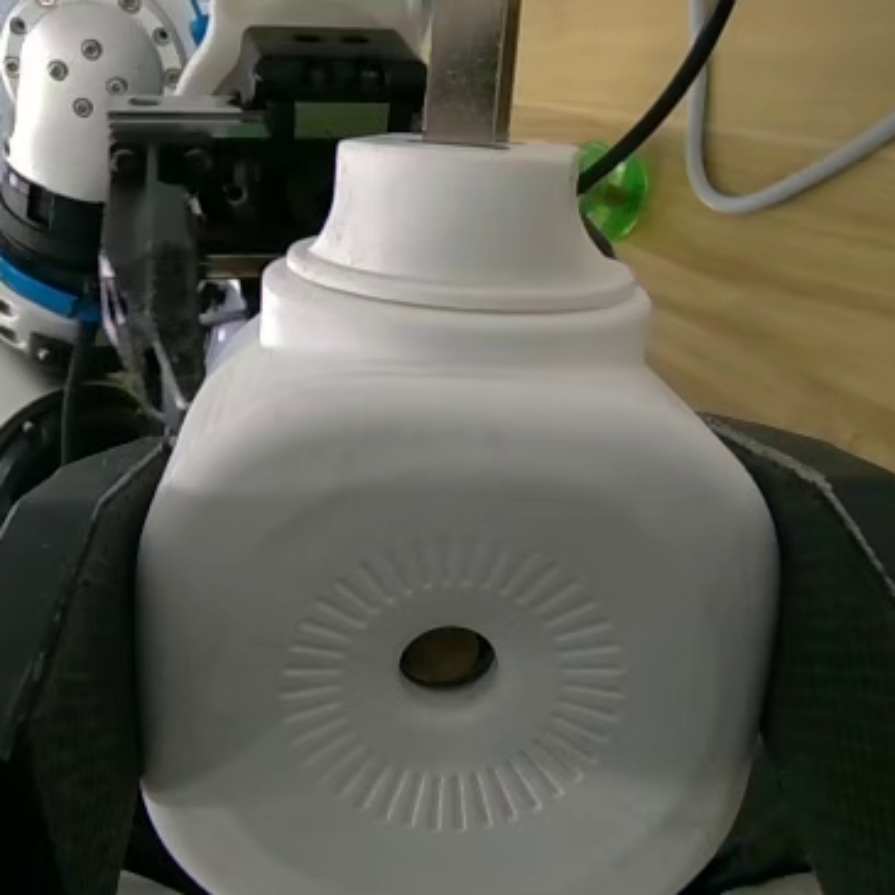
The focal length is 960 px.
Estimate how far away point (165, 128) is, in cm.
18.2
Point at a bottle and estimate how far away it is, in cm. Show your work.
Position in the image: (459, 572)
Opposite edges: (144, 528), (777, 554)
Size in pixels = √((777 - 144)² + (554 - 528)²) = 634 px
Physical size ≈ 5.4 cm
Distance from the camera = focal length · physical size / size in pixels = 960 · 5.4 / 634 = 8.2 cm
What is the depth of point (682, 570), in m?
0.079
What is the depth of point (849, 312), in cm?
33.9
